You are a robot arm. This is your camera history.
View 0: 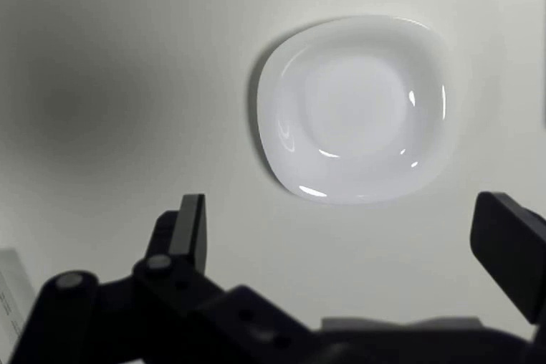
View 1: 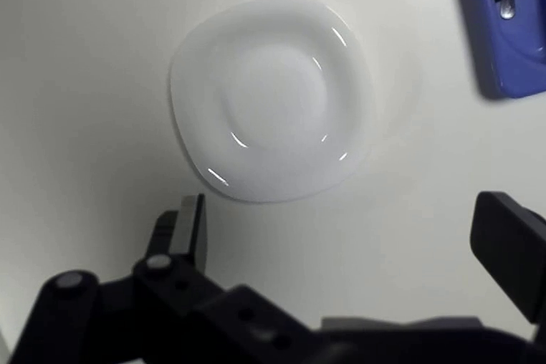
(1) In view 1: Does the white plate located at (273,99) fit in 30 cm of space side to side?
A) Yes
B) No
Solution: A
